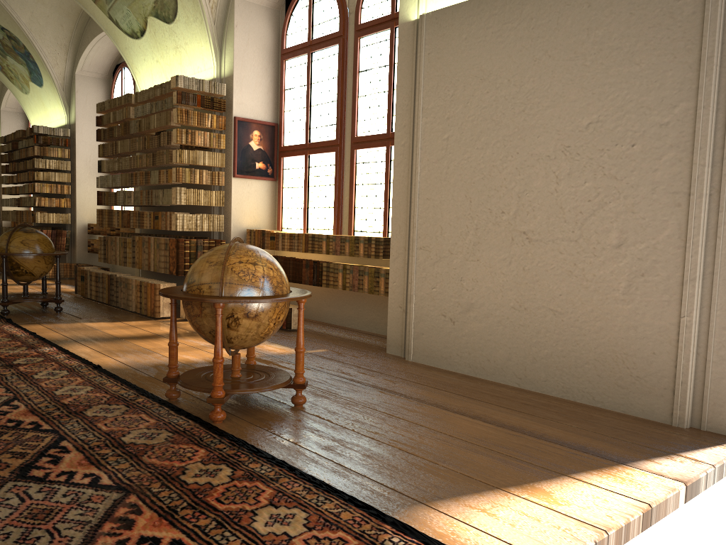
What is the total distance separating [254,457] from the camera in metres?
4.13

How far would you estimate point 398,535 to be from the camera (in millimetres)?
3147

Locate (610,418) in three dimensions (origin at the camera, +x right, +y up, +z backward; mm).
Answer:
(2116, -1140, -5383)

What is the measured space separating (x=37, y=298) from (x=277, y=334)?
4290 millimetres

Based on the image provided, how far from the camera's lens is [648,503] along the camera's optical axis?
3.68 m

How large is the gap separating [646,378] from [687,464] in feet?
3.76

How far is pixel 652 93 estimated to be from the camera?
5.27 meters

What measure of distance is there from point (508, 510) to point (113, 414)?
3.13 metres

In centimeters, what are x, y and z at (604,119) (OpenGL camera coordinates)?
(214, 147, -558)

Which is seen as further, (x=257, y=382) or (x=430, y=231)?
(x=430, y=231)

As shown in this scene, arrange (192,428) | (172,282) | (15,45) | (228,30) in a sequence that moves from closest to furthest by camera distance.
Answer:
(192,428) → (228,30) → (172,282) → (15,45)

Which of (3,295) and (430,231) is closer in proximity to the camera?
(430,231)

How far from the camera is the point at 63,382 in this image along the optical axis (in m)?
5.86

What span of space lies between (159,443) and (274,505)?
128 cm

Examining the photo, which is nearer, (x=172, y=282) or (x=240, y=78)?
(x=240, y=78)

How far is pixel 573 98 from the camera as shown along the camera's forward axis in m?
5.79

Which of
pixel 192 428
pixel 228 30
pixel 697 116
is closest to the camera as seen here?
pixel 192 428

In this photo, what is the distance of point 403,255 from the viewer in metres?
7.62

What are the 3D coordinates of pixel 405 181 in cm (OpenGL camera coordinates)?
(51, 125, -755)

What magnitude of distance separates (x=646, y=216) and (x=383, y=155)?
4.49 metres

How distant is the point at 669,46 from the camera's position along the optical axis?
5.15 metres

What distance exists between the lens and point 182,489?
142 inches

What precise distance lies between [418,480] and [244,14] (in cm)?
895
